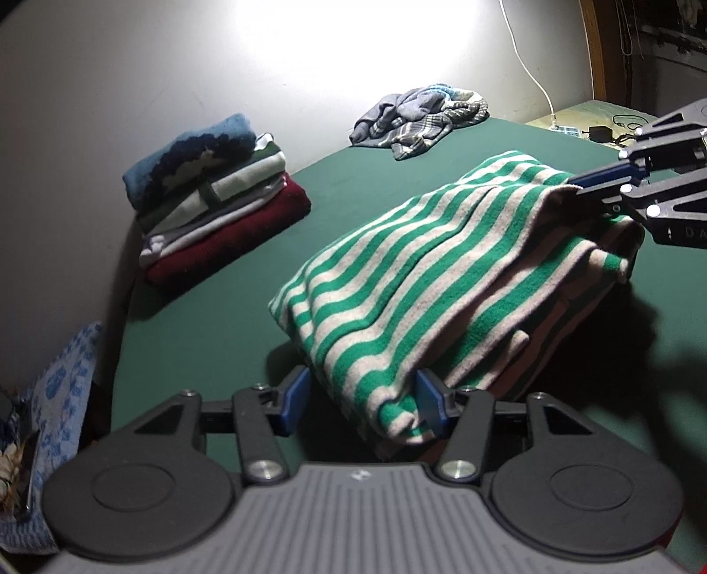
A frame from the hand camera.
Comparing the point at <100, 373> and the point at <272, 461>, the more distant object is the point at <100, 373>.
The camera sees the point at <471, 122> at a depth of 56.3 cm.
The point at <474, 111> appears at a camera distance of 55.7 cm.
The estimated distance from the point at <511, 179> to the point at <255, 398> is 22.8 cm.
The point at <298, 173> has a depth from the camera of 62.7 cm.
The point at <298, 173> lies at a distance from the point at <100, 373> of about 64.0 cm.
